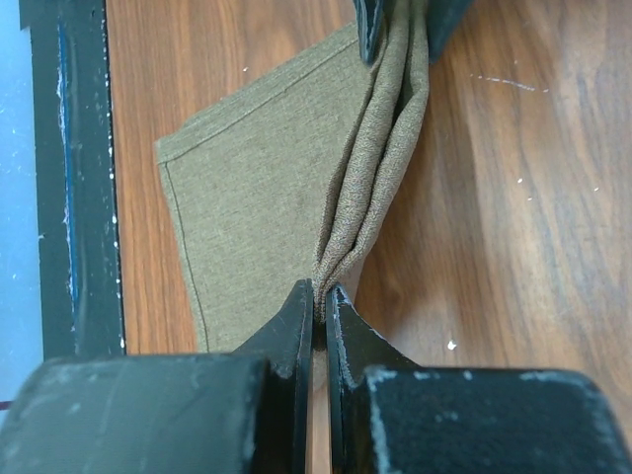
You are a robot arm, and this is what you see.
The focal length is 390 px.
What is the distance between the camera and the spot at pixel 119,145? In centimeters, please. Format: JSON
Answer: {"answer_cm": 36.4}
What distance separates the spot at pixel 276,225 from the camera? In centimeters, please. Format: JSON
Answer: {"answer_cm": 28.6}
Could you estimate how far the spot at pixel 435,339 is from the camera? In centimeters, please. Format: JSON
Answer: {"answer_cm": 24.1}
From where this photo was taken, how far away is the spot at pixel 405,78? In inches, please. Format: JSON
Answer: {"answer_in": 8.7}
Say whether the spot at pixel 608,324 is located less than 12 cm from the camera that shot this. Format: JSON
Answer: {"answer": false}
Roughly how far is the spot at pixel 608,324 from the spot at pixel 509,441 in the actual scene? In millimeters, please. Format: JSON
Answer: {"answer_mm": 224}
